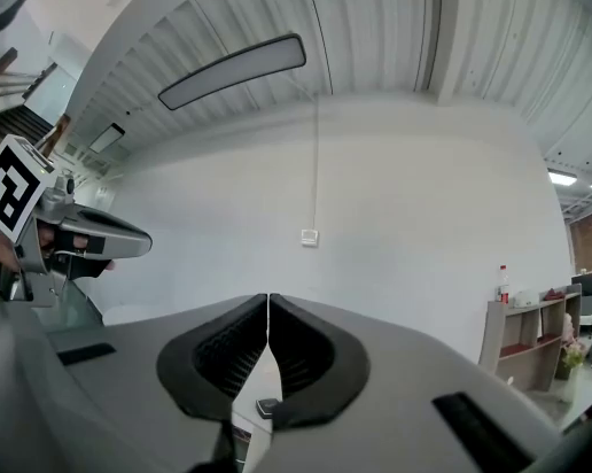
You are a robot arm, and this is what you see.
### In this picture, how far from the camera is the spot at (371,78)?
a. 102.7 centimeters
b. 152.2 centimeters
a

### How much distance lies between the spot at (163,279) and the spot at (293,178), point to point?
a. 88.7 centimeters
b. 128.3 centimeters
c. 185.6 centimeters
b

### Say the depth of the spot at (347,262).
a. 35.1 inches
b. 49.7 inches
a

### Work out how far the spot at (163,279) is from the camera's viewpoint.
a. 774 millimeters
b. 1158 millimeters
b

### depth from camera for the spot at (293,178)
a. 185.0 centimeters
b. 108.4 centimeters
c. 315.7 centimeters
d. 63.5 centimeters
b

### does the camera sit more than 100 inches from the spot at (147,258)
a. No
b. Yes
a

